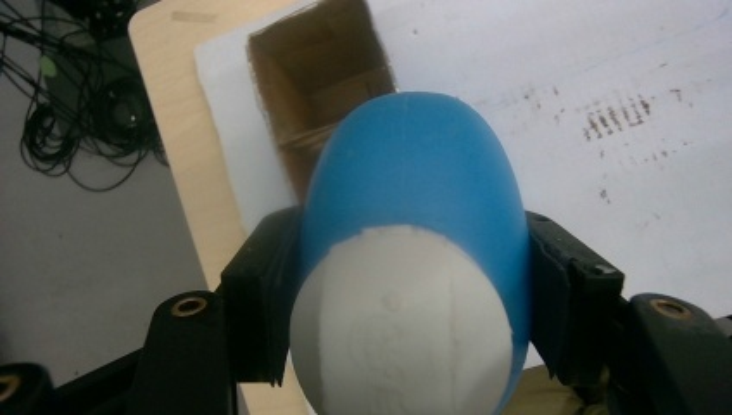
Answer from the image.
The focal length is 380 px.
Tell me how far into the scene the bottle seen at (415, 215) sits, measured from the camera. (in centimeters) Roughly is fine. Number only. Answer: 7
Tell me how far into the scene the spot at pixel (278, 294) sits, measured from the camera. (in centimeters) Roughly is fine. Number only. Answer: 8
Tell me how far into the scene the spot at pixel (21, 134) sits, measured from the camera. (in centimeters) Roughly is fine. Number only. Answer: 132
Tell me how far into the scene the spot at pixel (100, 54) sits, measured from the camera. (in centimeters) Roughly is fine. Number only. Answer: 117
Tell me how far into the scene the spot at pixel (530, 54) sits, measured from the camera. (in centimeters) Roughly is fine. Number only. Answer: 42
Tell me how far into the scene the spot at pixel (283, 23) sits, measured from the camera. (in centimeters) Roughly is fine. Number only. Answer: 30
